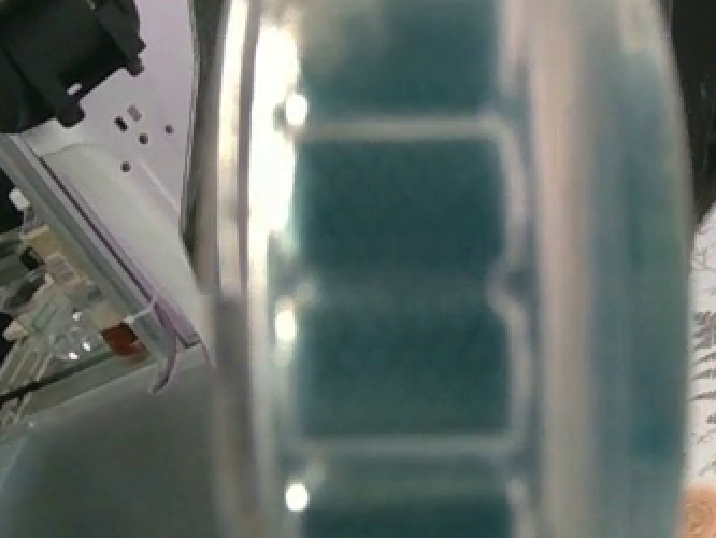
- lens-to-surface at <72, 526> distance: 84.5 cm
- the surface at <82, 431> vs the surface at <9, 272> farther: The surface at <9, 272>
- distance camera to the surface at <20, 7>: 46.2 cm
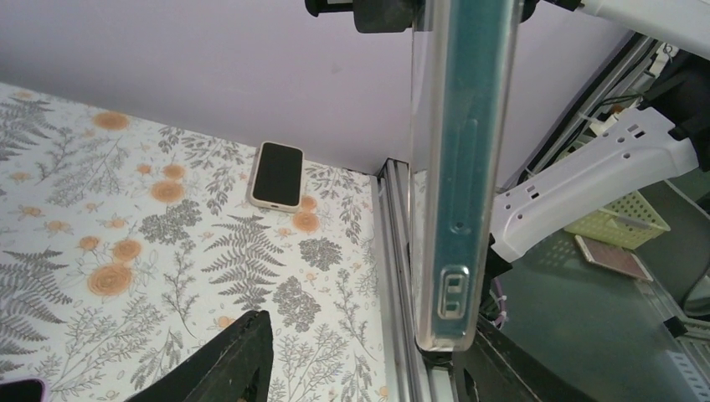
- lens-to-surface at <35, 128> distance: 49.9 cm
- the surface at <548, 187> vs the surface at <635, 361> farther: The surface at <635, 361>
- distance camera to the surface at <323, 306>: 45.3 cm
